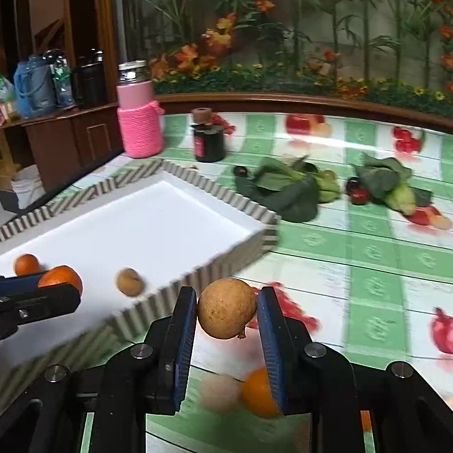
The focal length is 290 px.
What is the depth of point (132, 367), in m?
0.071
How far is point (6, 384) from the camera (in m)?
0.137
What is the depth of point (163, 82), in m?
1.250
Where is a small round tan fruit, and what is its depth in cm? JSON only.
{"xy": [228, 301], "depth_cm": 12.2}
